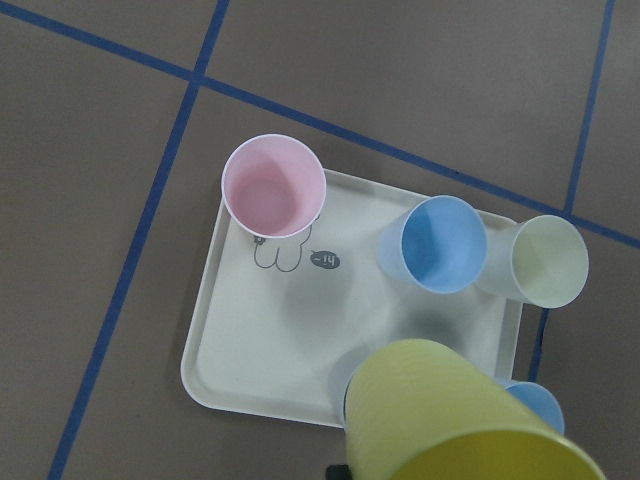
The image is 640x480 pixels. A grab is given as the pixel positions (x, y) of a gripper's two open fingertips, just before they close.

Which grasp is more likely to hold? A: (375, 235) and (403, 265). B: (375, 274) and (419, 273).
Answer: B

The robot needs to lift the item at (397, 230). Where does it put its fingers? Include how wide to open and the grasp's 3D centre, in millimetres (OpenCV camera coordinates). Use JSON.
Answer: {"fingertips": [[372, 252], [406, 249]], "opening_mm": 30, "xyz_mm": [57, 7, 384]}

